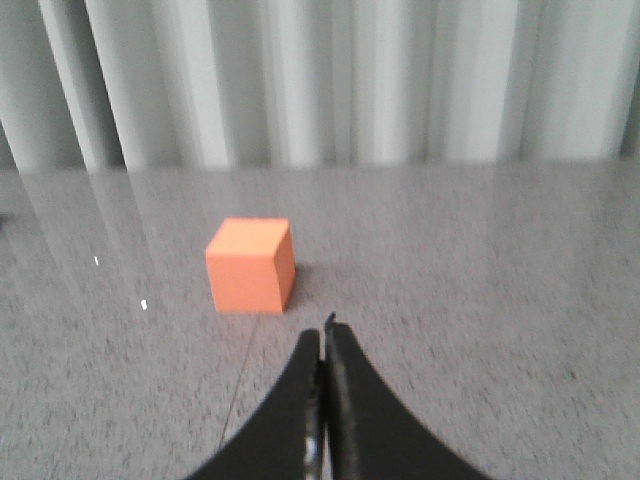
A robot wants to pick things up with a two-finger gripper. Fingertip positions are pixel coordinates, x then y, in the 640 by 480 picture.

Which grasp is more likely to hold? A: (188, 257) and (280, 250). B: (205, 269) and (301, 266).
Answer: B

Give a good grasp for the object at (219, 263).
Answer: [[205, 271], [302, 257]]

